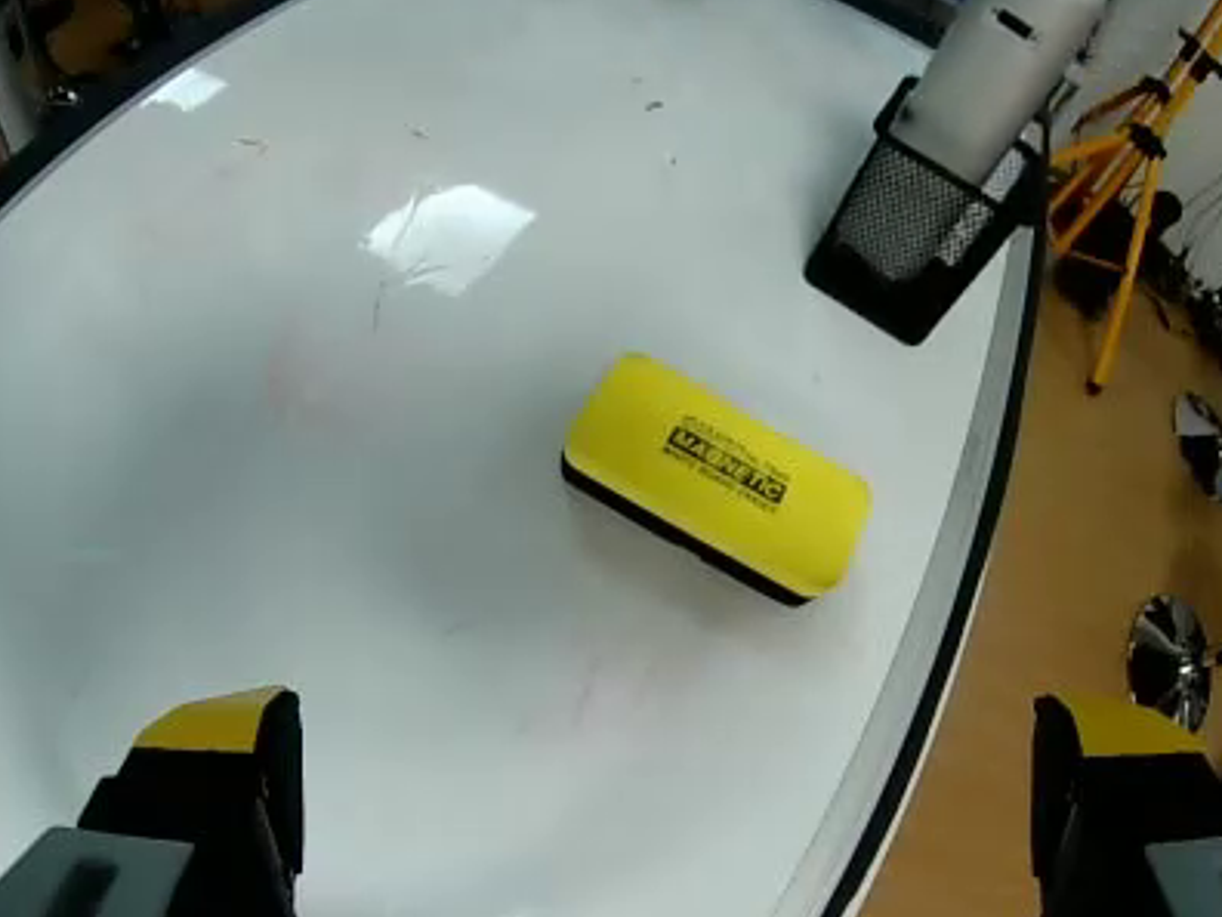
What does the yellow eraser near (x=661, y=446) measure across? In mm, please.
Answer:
52 millimeters
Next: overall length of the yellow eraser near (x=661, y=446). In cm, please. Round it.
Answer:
11 centimeters
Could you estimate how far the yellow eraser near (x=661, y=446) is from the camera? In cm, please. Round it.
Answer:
23 centimeters
